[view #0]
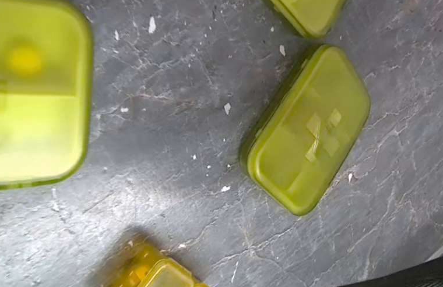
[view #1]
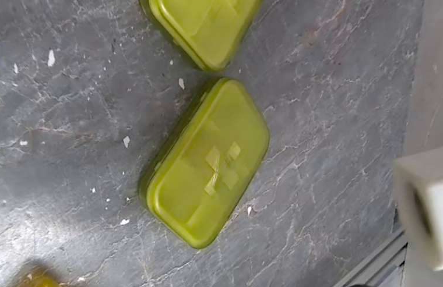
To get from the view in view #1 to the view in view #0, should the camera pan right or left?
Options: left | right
left
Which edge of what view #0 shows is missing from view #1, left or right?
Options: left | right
left
